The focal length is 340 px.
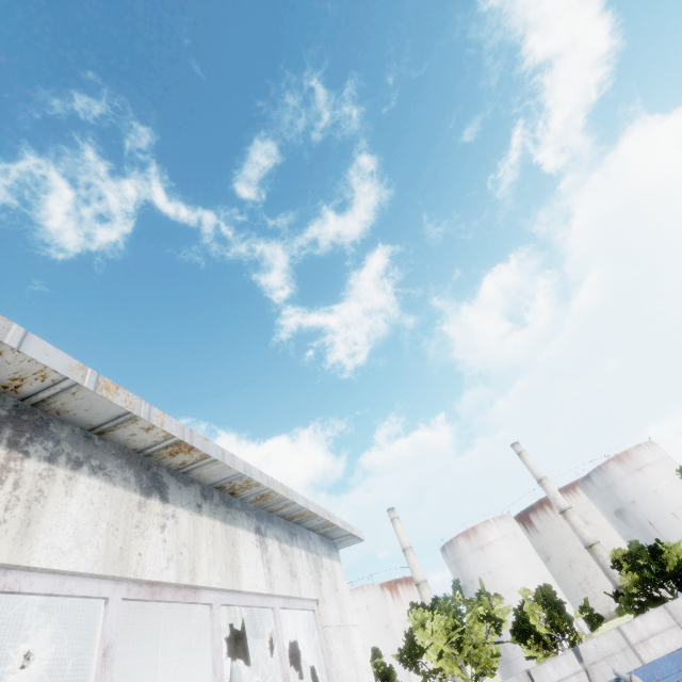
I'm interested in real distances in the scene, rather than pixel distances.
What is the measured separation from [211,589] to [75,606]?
3956mm

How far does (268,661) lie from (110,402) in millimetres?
5722

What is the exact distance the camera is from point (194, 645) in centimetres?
614

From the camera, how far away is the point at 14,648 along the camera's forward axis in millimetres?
6727

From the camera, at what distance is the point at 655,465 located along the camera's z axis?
48344 mm

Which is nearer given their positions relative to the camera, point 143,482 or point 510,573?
point 143,482

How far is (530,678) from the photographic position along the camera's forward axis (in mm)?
20953

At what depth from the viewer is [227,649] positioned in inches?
233

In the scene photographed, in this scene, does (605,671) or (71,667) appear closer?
(71,667)

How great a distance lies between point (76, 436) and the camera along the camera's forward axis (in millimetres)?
2586

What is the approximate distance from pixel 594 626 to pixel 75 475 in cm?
3300

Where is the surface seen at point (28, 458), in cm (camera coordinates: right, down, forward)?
(-201, 76, 219)

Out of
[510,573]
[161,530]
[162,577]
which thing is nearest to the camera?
[162,577]

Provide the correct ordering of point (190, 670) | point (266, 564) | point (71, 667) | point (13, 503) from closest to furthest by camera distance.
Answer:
point (13, 503), point (266, 564), point (190, 670), point (71, 667)

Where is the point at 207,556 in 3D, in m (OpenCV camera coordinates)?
(-1.26, 2.04, 3.22)

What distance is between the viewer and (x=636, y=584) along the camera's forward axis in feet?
76.3

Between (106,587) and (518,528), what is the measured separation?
6439 centimetres

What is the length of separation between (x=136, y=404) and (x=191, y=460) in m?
0.90

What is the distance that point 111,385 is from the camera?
2.60 meters

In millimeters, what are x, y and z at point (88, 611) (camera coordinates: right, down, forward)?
(-3765, 4035, 5094)

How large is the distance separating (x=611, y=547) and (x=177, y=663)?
316 feet

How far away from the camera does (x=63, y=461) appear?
240cm

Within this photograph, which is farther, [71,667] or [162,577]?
[71,667]
